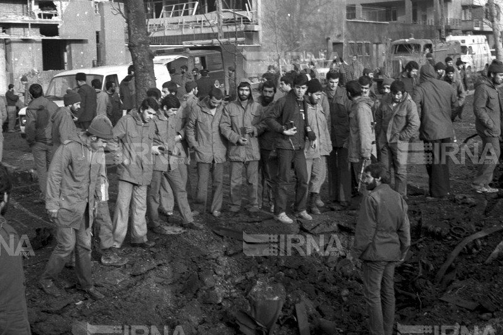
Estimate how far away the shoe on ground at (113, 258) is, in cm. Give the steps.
Endpoints: (100, 260), (127, 260)
True span ≈ 33.5 cm
Span in pixels = 127 − 100 = 27 px
Focal length ≈ 650 px
Depth = focal length × true span ÷ span in pixels = 650 × 33.5 ÷ 27 = 806.5 cm
